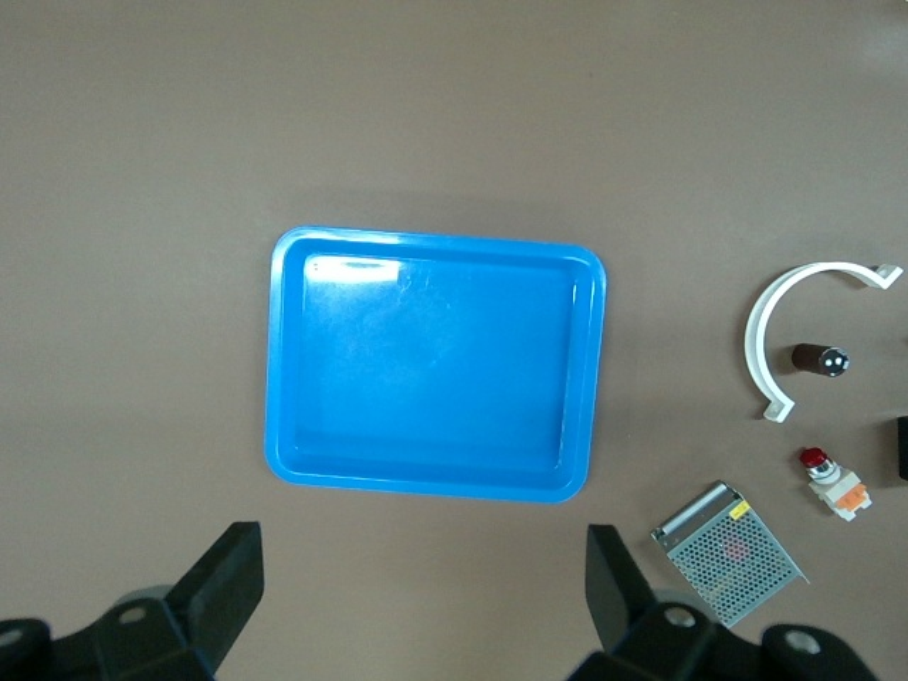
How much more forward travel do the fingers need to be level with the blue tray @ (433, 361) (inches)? 16.7 in
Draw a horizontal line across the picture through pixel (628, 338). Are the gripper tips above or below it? below
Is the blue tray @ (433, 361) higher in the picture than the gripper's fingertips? yes
